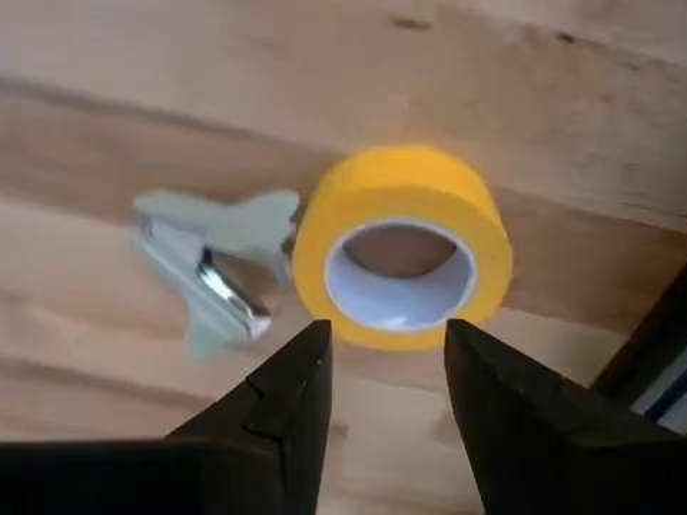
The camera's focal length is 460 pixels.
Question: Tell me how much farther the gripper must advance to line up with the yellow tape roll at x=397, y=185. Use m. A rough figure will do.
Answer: 0.02 m

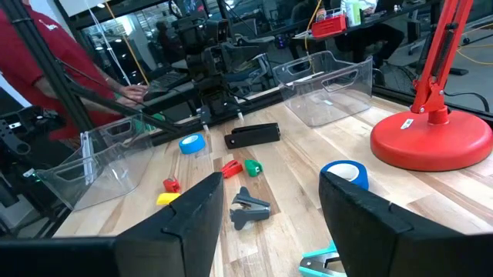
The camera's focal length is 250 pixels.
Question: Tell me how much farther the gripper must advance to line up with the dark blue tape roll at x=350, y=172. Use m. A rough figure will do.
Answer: 0.21 m

